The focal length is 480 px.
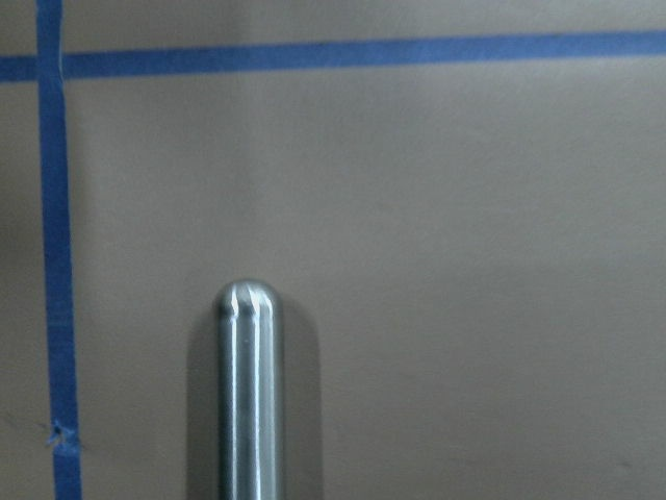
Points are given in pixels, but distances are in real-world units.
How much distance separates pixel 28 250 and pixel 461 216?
15.8 cm

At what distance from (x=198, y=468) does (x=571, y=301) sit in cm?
15.0

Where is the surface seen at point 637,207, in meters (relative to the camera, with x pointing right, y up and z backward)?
(0.115, 0.017, -0.182)

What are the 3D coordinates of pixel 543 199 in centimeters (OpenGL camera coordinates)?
(7.9, 2.0, -18.1)

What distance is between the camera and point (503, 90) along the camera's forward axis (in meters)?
0.18

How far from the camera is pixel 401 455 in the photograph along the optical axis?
176 mm

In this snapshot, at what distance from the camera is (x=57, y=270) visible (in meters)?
0.17

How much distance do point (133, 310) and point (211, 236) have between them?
3.9 cm

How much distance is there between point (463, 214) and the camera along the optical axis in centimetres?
18.0

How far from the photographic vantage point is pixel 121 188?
0.578ft

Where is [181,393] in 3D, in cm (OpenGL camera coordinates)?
(-5.5, -5.1, -17.5)

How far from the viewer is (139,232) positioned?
0.18 m

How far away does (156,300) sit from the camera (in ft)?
0.58

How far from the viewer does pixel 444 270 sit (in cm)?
17.9

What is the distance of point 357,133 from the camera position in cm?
17.9

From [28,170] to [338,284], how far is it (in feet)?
0.39

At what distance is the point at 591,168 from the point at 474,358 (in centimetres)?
8.4

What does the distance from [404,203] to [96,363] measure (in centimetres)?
12.6
